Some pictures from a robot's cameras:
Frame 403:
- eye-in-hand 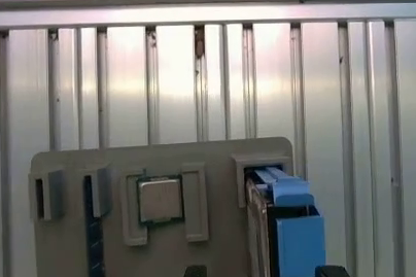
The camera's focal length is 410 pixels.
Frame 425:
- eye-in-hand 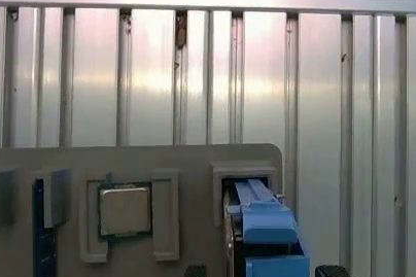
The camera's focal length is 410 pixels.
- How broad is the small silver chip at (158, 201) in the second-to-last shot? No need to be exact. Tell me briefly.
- My estimate is 0.03 m.
